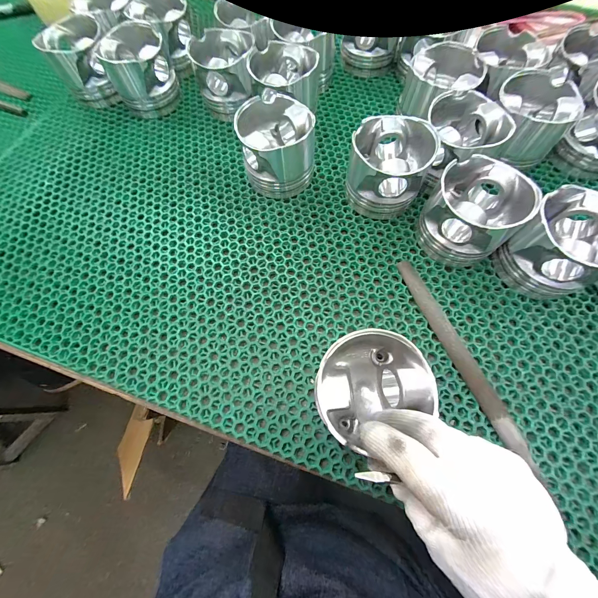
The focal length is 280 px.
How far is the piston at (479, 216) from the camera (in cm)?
29.3
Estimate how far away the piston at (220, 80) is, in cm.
39.5
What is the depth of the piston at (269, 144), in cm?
33.7
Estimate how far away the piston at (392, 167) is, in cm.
31.9
